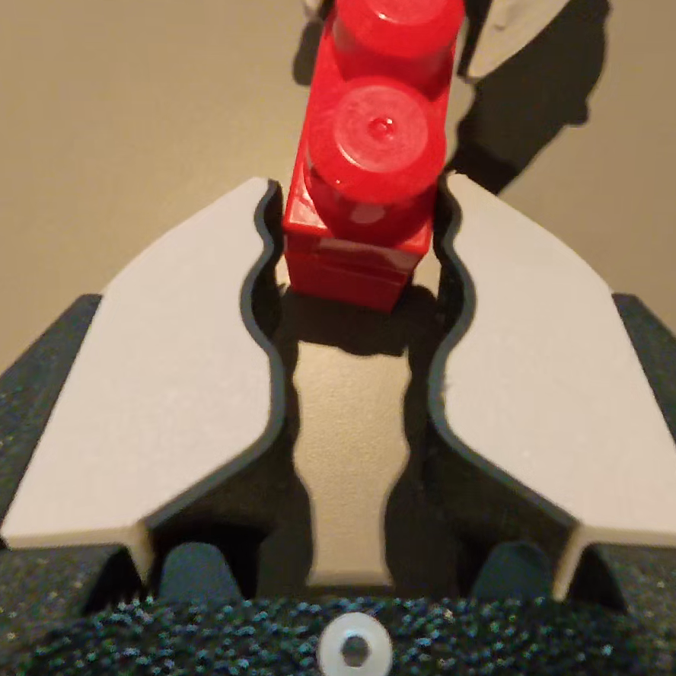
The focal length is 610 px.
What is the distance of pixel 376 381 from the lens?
0.608ft

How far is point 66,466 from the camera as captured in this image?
0.073 m

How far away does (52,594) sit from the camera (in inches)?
2.48

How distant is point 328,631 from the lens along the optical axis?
5.6 centimetres

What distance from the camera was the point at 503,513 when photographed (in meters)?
0.071

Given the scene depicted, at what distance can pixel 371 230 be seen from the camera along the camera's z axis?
12.1cm

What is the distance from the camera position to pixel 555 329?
0.089 meters

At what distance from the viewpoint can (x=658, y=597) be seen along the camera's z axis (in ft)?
0.202
